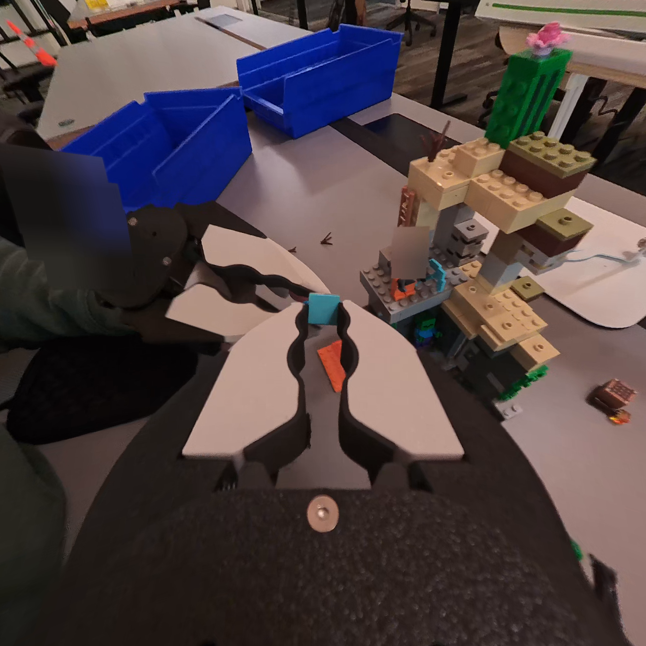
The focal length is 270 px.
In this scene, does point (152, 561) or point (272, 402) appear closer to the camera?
point (152, 561)

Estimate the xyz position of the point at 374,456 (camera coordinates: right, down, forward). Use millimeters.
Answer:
(13, 34, 69)

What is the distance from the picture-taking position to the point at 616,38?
20.0 cm

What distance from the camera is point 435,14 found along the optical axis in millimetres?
3689

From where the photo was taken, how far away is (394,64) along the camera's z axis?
0.570 m

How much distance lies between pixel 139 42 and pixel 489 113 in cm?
209.3

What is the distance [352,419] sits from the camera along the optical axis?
0.234ft

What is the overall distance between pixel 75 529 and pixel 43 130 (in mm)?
814

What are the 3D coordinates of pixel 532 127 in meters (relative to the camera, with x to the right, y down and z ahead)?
(0.101, -0.094, 0.130)

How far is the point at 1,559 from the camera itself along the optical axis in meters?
0.178

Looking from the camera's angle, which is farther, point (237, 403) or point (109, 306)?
point (109, 306)

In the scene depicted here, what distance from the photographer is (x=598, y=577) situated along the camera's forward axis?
0.560 ft

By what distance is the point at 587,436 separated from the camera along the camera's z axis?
214mm

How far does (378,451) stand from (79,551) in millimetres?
61

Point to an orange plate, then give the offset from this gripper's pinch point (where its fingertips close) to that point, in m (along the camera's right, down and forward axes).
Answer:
(332, 363), offset (0.009, 0.049, 0.126)

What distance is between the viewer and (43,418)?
255mm

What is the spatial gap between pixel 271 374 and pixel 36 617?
0.262 m

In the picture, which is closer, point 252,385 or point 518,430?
point 252,385
